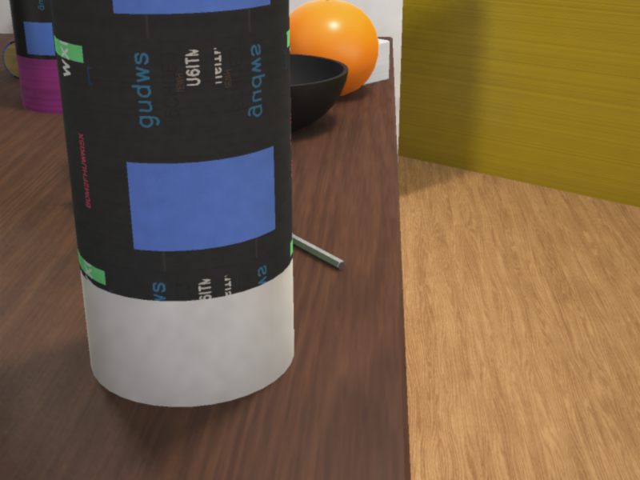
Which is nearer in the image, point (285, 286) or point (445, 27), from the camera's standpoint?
point (285, 286)

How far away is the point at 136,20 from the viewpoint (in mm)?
265

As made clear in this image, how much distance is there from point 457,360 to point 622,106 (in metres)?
1.33

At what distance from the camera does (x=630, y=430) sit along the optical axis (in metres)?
1.90

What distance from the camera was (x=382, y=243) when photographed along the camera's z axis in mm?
447

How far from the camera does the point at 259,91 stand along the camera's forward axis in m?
0.29

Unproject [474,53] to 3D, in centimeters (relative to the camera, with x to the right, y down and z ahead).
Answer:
(55.8, -67.4, 332.5)

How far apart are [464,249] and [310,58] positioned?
2165 mm

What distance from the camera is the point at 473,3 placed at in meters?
3.27

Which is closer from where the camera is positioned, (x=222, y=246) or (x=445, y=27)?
(x=222, y=246)

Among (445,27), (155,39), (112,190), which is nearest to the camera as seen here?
(155,39)

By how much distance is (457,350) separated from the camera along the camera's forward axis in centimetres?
220.9

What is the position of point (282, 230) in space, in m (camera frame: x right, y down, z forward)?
(-0.013, -0.003, 0.314)

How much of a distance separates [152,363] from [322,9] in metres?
0.44

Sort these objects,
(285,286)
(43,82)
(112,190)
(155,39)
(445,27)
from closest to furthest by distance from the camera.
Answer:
(155,39), (112,190), (285,286), (43,82), (445,27)

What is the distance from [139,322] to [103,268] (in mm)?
21

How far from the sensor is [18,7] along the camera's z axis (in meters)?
0.66

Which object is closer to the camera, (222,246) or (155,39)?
(155,39)

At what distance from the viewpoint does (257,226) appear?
30.1cm

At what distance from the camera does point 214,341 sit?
0.31 meters

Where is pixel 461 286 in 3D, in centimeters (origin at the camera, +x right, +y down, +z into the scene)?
(38.9, 12.9, 254.1)

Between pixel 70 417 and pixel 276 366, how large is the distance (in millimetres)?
72

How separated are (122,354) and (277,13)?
0.12m
